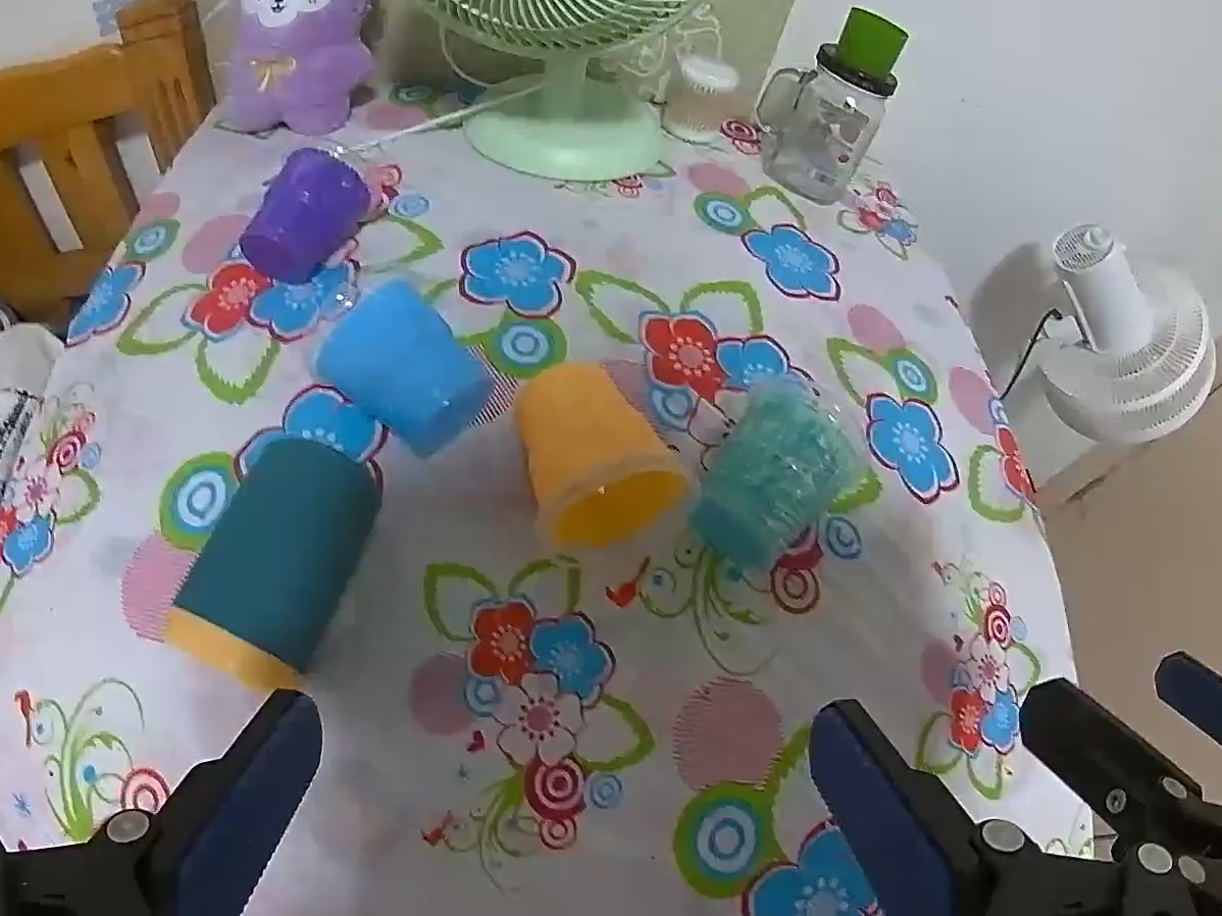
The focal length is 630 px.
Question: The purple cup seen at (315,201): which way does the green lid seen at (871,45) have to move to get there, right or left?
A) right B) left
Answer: B

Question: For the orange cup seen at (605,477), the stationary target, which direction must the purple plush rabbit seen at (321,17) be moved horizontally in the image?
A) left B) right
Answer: B

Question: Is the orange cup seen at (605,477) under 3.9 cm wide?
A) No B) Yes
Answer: A

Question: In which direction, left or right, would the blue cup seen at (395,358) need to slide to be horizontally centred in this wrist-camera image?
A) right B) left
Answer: A

